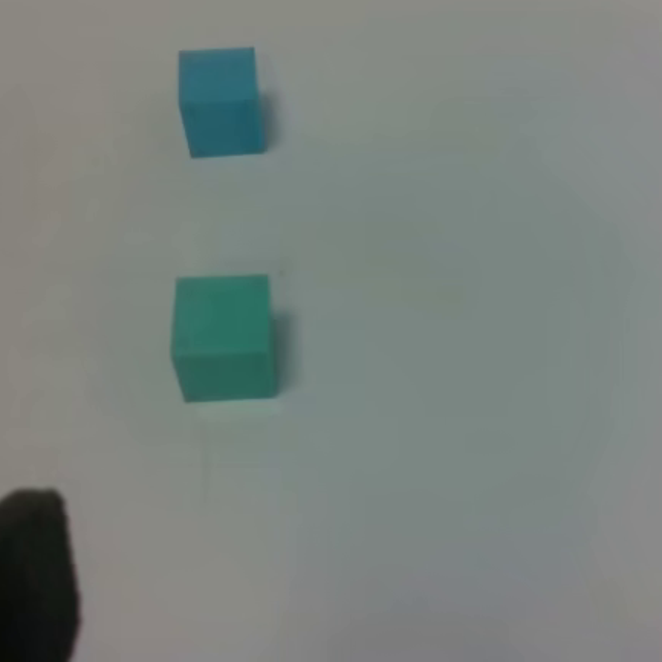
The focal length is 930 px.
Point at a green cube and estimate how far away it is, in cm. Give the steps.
Location: (223, 335)
Edge pixels: (221, 277), (226, 401)
Span in pixels = sqrt((226 - 221)**2 + (401 - 277)**2) = 124 px
True span ~ 5.5 cm
Depth = focal length * true span / span in pixels = 930 * 5.5 / 124 = 41.2 cm
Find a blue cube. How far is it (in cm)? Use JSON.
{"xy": [217, 100], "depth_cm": 47.3}
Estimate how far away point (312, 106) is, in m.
0.538
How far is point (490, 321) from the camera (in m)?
0.444
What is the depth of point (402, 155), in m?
0.515
